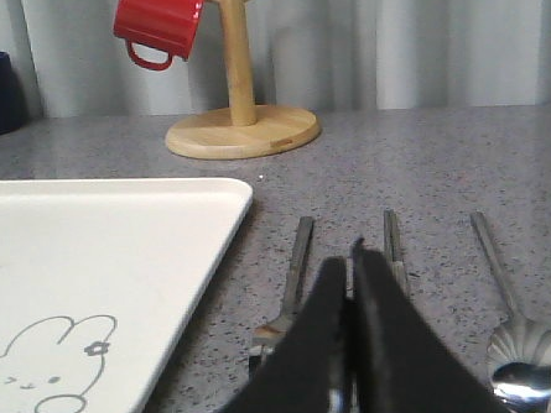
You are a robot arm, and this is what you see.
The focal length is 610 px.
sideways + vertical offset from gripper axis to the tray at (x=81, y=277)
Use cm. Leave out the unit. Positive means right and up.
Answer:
(-15.5, -13.2)
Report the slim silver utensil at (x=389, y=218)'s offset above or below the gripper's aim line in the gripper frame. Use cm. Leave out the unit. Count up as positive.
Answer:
-12.8
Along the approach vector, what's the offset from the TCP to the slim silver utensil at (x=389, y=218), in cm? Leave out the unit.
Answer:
26.8
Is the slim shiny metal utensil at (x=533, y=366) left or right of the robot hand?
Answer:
right
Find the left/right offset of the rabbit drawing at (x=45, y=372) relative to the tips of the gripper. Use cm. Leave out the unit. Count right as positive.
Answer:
-13.7
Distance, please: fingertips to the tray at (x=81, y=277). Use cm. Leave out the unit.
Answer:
28.8
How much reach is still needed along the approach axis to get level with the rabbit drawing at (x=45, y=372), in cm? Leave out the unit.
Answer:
12.0
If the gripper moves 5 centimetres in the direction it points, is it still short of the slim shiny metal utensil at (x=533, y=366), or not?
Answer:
yes
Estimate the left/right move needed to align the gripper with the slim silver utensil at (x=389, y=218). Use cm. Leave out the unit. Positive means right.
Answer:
+2.7
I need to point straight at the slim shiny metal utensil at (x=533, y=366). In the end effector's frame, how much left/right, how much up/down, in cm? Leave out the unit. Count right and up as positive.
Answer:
(+7.5, -10.9)
